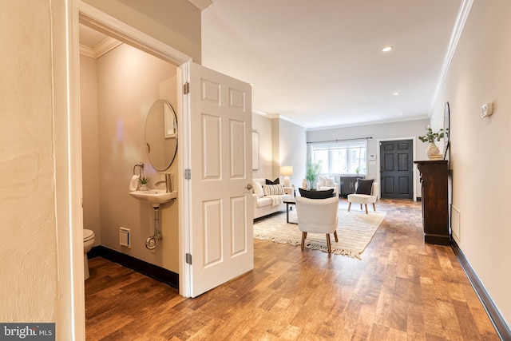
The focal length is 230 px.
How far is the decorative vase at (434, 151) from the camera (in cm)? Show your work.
Endpoints: (434, 142), (434, 159)
True size ≈ 25.8 cm
Size in the image = 159 − 142 = 17 px
Distance = focal length × true size ÷ size in the image = 230 × 25.8 ÷ 17 = 349.1 cm
